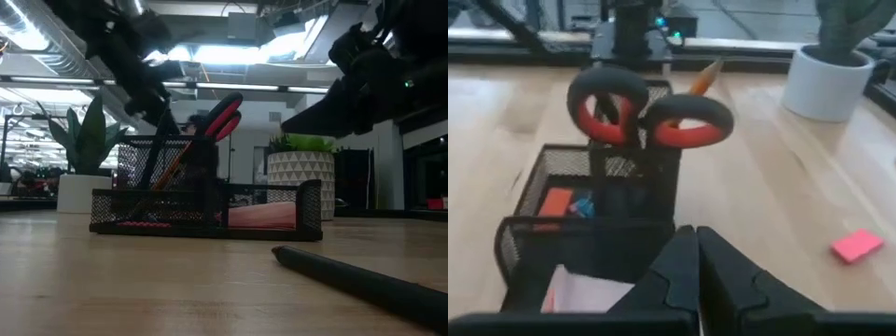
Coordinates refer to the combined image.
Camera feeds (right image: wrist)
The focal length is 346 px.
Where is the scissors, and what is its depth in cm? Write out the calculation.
Position in the image: (646, 113)
Edges: (567, 93), (726, 137)
Apparent size = sqrt((726 - 567)^2 + (137 - 93)^2) = 165 px
Physical size ≈ 7.3 cm
Depth = focal length * physical size / apparent size = 346 * 7.3 / 165 = 15.3 cm
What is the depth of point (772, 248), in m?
0.272
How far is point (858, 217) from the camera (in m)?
0.310
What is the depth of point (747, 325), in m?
0.062
